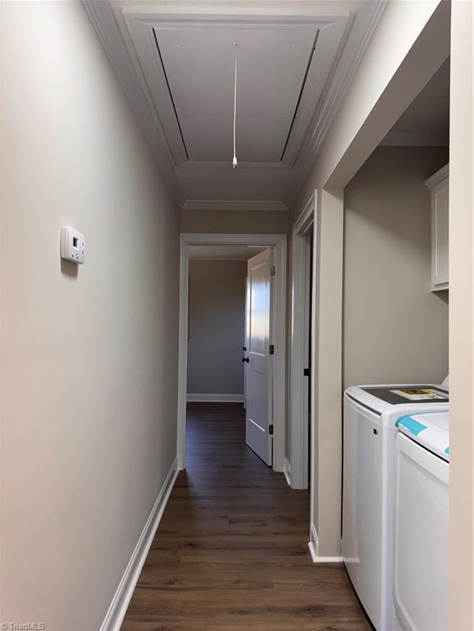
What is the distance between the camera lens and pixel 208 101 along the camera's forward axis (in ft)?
6.24

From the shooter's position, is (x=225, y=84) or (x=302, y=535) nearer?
(x=225, y=84)

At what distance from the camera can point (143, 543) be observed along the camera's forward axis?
2142 millimetres

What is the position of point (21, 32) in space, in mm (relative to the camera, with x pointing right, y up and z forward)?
(-490, 645, 880)

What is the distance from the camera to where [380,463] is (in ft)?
5.14

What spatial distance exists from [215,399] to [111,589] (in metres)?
4.83

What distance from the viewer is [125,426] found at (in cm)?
177

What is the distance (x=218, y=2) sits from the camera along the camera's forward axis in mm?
1298

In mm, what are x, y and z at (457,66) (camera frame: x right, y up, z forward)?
(446, 503, 780)

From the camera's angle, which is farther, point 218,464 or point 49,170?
point 218,464

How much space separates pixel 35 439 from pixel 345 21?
64.8 inches

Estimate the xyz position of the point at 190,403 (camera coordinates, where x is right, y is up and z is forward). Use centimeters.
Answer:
(-75, -143, 627)

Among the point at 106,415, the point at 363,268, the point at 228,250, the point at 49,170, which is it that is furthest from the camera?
the point at 228,250

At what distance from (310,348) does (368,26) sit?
2266mm

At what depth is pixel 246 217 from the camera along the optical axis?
3488 mm

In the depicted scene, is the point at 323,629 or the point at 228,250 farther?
the point at 228,250

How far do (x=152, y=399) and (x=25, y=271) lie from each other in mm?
1563

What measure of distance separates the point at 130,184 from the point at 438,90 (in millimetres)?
1488

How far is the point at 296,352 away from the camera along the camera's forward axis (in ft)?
10.2

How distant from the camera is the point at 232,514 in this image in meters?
2.65

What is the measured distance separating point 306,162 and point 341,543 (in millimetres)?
2264

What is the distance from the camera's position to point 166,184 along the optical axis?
2786 millimetres

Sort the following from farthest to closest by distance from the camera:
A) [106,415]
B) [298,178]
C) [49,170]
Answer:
1. [298,178]
2. [106,415]
3. [49,170]
